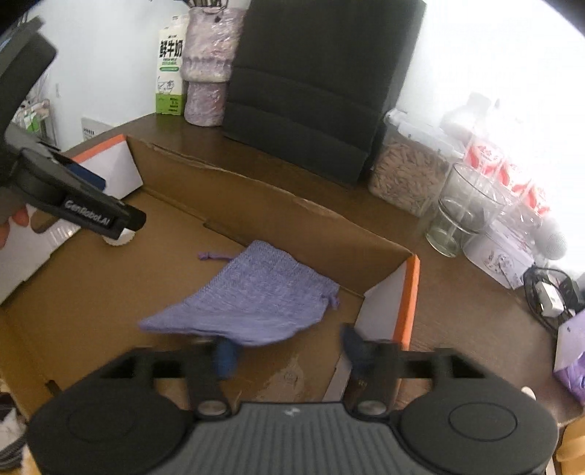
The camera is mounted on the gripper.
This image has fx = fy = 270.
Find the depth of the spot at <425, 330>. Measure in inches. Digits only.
9.5
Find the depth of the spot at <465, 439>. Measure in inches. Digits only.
1.5
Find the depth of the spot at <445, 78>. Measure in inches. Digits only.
12.1
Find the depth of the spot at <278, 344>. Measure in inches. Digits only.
7.9
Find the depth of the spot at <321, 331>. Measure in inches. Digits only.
8.5
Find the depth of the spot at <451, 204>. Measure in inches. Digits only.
12.3
